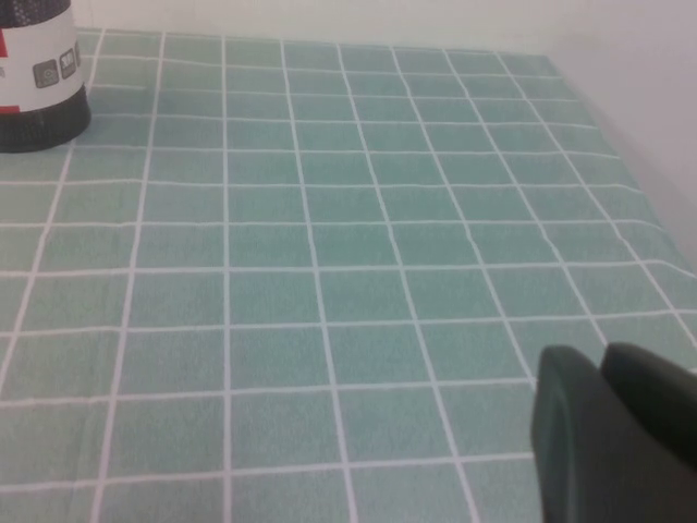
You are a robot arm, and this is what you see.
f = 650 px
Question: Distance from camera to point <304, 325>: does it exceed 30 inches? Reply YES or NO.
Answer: NO

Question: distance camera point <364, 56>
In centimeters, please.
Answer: Approx. 63.5 centimeters

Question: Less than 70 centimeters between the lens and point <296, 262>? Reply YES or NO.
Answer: YES

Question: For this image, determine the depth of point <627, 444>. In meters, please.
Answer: Approx. 0.082 meters

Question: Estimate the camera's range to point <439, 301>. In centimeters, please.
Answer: Approx. 38.1 centimeters

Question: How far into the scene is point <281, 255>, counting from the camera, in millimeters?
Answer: Approx. 389 millimeters

